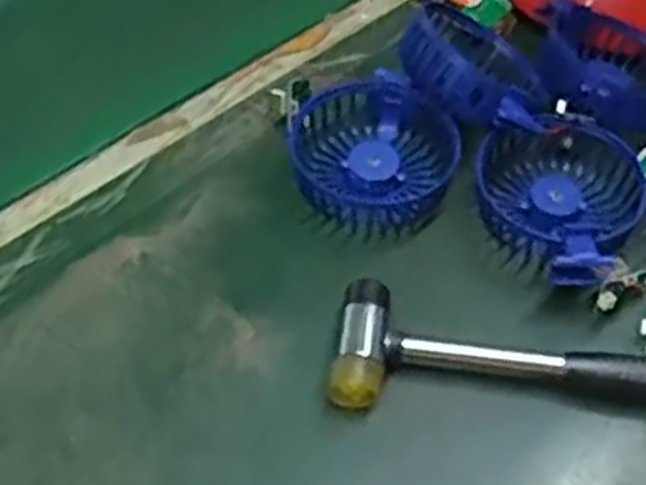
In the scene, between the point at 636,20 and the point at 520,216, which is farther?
the point at 636,20

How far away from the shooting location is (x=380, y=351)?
0.440 metres

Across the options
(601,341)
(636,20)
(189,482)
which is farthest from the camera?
(636,20)

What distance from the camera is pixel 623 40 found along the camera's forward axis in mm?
570

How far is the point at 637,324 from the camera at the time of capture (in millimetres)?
461

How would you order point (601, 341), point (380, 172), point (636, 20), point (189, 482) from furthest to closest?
1. point (636, 20)
2. point (380, 172)
3. point (601, 341)
4. point (189, 482)

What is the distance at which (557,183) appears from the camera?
1.679 ft

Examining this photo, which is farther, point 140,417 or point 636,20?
point 636,20

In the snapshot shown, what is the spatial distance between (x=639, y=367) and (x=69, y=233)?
288 mm

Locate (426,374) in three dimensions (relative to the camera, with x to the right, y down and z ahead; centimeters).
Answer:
(4.9, 6.2, 44.8)

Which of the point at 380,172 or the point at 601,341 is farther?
the point at 380,172

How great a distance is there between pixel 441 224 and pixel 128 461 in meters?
0.203

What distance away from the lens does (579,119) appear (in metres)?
0.515

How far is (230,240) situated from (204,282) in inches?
1.12

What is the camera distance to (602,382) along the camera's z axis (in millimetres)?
435

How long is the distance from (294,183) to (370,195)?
4.2cm

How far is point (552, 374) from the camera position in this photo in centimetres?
43.7

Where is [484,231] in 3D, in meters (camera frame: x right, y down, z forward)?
(0.086, -0.006, 0.501)

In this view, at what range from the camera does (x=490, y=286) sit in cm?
48.0

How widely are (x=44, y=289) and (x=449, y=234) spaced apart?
207mm

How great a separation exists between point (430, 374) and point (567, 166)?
159 mm

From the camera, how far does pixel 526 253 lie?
0.482 meters

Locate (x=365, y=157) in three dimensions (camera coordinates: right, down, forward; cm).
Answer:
(2.3, -4.7, 51.8)
